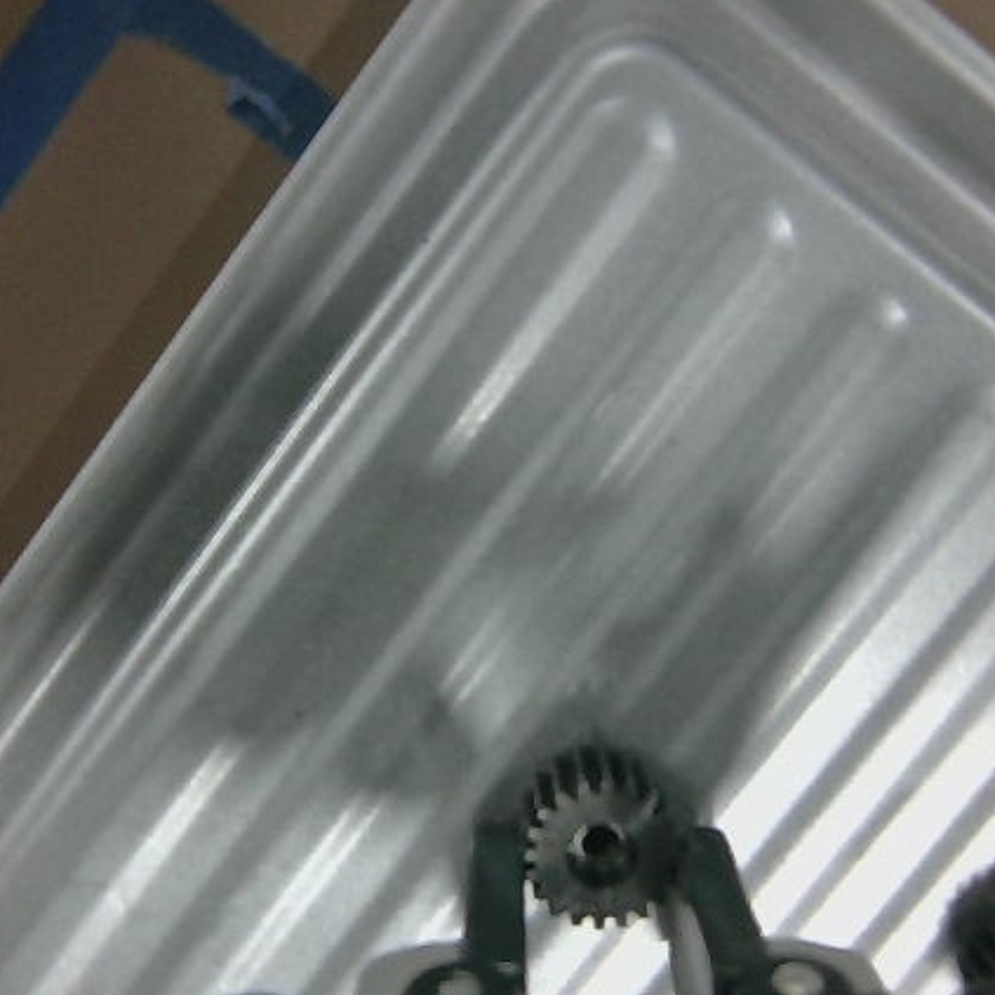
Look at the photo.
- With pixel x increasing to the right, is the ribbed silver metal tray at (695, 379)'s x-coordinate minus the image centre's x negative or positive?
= positive
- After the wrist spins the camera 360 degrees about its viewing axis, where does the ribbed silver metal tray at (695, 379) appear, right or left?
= right
